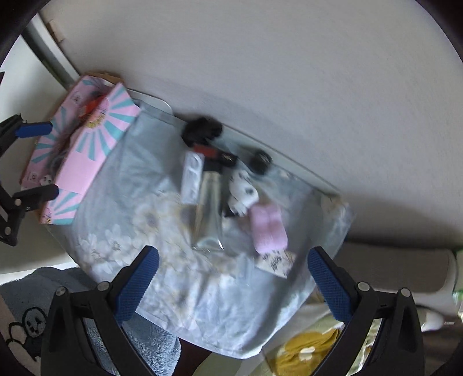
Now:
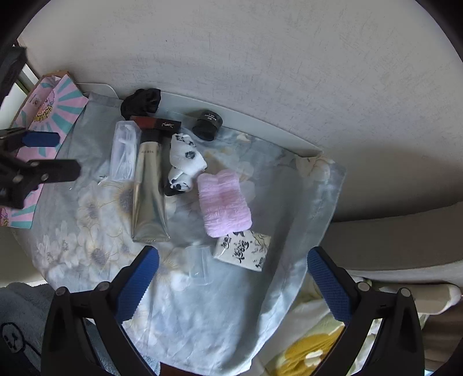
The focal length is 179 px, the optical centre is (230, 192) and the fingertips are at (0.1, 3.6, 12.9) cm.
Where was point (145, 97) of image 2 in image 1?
[210, 131]
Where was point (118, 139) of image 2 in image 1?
[187, 167]
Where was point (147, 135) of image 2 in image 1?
[209, 164]
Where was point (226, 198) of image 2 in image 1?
[272, 226]
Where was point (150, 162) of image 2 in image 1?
[214, 190]
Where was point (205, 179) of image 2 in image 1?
[258, 210]
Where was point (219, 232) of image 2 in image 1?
[264, 249]
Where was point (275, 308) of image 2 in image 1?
[291, 305]
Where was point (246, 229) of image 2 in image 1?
[281, 249]
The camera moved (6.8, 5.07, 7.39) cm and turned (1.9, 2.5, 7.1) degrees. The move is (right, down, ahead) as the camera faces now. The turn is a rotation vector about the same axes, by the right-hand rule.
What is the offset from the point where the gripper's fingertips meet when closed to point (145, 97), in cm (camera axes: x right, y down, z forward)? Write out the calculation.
Same point in image 1: (210, 131)
Lens distortion: too large to triangulate
Depth by eye: about 19.5 cm
Right of the camera: about -11.5 cm
Down from the camera: about -12.9 cm
Offset = (right, down, depth) - fingertips = (-11.5, -12.9, 19.5) - (0.1, 3.6, 12.9) = (-11.6, -16.5, 6.6) cm
Would the fingertips close on that exact spot? no
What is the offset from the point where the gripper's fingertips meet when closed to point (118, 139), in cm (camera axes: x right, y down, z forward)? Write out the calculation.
Same point in image 1: (187, 167)
Lens distortion: too large to triangulate
Depth by eye: about 19.5 cm
Right of the camera: about -14.9 cm
Down from the camera: about -7.0 cm
Offset = (right, down, depth) - fingertips = (-14.9, -7.0, 19.5) - (0.1, 3.6, 12.9) = (-15.0, -10.6, 6.6) cm
Would the fingertips close on that exact spot? no
